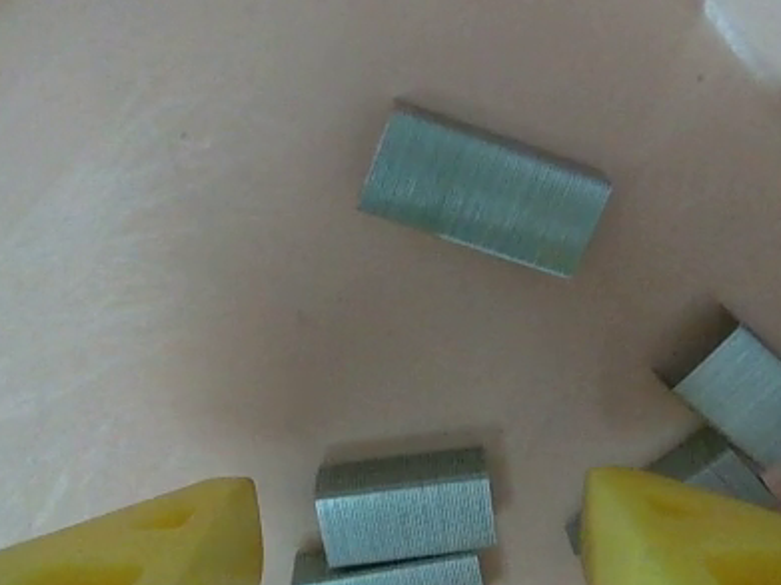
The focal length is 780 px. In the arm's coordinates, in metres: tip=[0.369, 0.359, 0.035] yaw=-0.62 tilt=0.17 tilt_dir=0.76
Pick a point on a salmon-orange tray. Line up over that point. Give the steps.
Salmon-orange tray: pixel (110, 232)
Spot straight below the gripper: (417, 456)
Error right in the image ≈ -0.038 m
Error up in the image ≈ 0.032 m
Image right, in the arm's axes = (cos(yaw), sin(yaw)) = (cos(-0.62), sin(-0.62)) = (0.814, -0.581)
Image up, in the arm's axes = (-sin(yaw), cos(yaw)) = (0.581, 0.814)
Move = error right × image right + error up × image up = -0.038 × (0.814, -0.581) + 0.032 × (0.581, 0.814) = (-0.012, 0.048) m
Target = tip + move = (0.369, 0.359) + (-0.012, 0.048) = (0.357, 0.407) m
Distance to move = √((-0.012)² + 0.048²) = 0.049 m
Lined up to begin with (within 0.02 m)? 0.049 ≥ 0.02, so no
